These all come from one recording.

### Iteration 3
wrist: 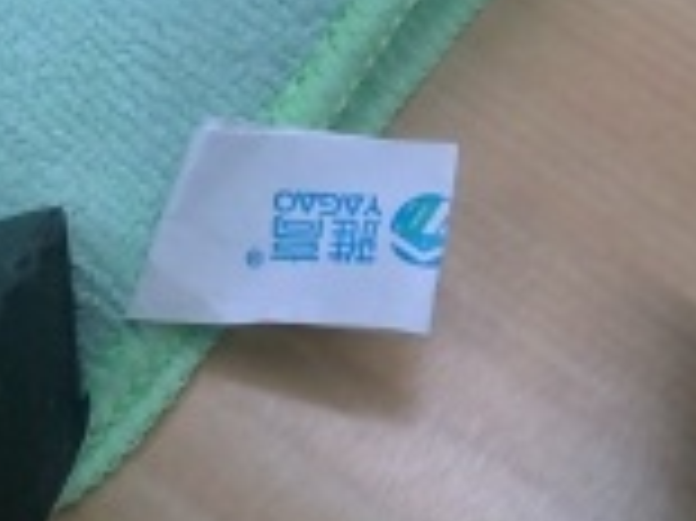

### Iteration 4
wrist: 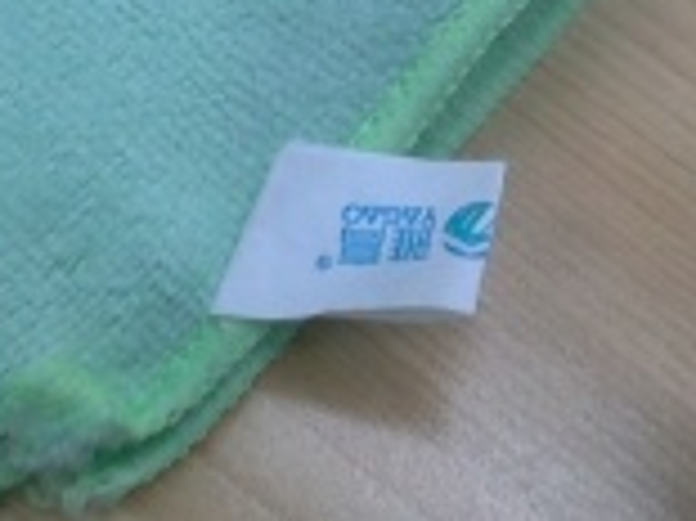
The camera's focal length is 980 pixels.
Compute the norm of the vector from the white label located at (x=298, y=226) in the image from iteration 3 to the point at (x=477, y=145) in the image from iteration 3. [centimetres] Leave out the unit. 2.9
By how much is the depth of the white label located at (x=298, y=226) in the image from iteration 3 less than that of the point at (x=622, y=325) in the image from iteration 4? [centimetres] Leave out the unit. 2.2
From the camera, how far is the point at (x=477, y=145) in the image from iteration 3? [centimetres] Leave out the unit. 12.1
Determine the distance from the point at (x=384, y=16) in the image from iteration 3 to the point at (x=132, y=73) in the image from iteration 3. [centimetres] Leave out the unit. 2.7
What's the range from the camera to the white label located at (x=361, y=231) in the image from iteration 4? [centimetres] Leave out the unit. 11.7
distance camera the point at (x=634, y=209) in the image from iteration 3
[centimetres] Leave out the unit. 11.7
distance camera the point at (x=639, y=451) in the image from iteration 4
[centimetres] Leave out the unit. 12.0
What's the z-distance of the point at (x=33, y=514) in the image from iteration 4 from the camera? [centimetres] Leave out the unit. 11.6
